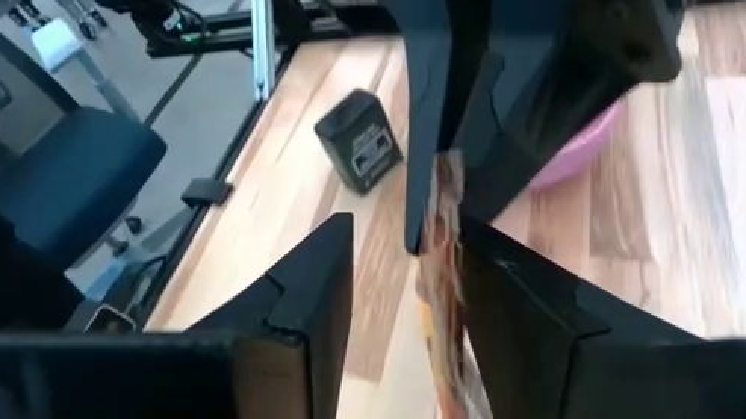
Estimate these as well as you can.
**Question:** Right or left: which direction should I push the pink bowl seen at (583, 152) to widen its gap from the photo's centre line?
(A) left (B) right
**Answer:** (B)

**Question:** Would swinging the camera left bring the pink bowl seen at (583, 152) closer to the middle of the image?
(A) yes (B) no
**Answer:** (B)

